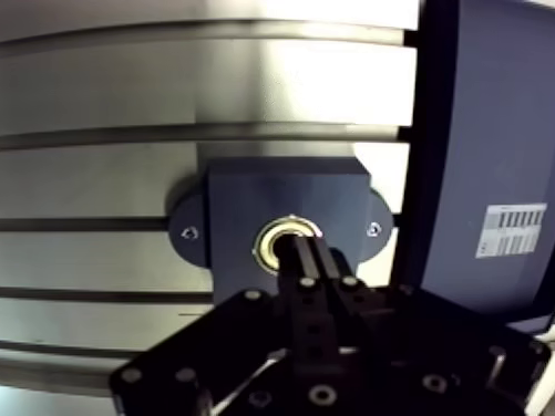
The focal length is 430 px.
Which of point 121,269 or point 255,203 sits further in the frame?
point 121,269

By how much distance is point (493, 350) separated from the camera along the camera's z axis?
10.4 cm

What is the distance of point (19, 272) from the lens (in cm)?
22.3

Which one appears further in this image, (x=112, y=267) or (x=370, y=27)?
(x=112, y=267)

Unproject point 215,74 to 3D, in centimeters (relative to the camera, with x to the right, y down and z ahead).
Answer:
(-2.8, -6.2, 18.9)

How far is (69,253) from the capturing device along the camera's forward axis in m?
0.221

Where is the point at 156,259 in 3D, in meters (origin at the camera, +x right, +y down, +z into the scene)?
(-0.067, 0.029, 0.229)

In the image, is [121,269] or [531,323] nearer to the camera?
[121,269]

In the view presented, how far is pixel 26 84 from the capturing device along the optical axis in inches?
6.98

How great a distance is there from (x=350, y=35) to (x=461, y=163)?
0.295 feet

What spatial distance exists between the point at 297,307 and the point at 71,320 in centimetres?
18.8

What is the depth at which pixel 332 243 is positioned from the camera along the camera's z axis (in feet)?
0.679

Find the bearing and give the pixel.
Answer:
[274, 239]

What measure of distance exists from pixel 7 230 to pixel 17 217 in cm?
1.4

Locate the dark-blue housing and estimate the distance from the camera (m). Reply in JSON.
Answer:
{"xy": [243, 193], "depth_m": 0.190}

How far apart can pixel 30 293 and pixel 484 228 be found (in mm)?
286

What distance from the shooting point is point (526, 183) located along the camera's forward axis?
0.226 metres

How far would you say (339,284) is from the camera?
13.6cm

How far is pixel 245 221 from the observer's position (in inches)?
7.72

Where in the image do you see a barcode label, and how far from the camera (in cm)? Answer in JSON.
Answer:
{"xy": [512, 229], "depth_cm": 24.0}

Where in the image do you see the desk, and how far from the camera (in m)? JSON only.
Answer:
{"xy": [44, 166], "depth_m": 0.197}
